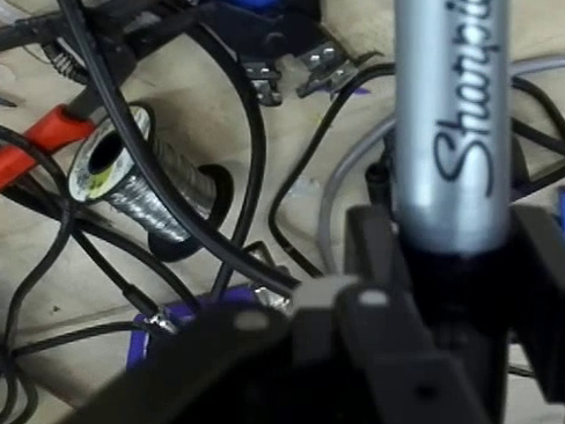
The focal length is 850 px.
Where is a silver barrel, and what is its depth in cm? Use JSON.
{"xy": [439, 102], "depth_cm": 14.6}
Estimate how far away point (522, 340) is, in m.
0.164
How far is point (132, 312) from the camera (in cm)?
53.6
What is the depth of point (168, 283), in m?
0.483
